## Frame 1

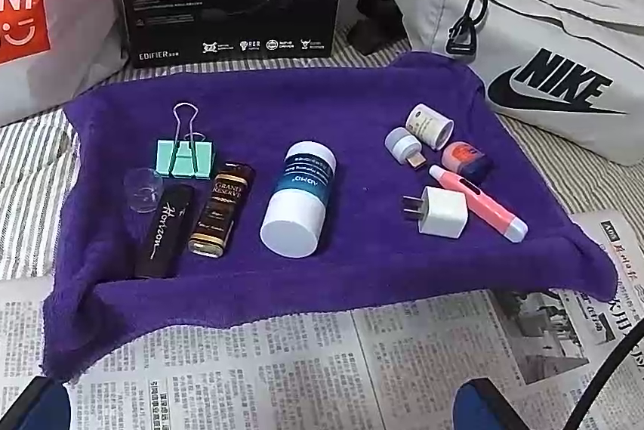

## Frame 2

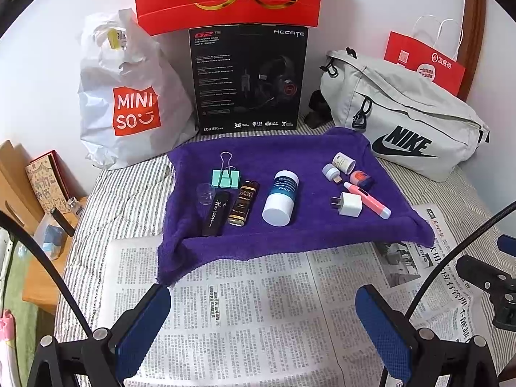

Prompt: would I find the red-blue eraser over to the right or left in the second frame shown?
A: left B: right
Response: B: right

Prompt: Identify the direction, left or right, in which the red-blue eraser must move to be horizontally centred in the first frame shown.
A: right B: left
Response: B: left

